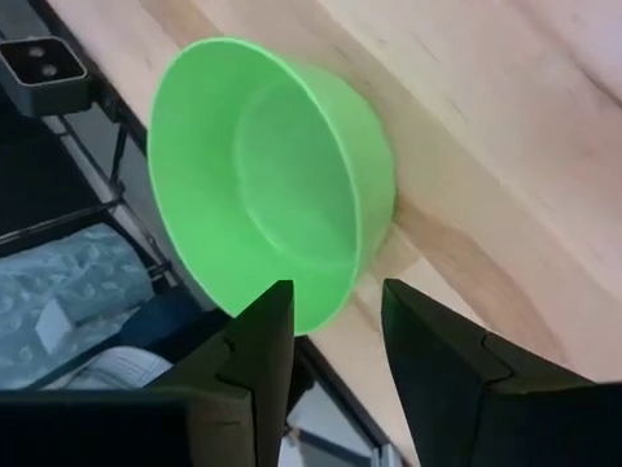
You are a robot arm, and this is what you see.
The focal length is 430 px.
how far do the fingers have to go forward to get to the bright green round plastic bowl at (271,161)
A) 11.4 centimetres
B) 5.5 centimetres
A)
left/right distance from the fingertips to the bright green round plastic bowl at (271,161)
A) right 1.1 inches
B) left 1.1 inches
B)
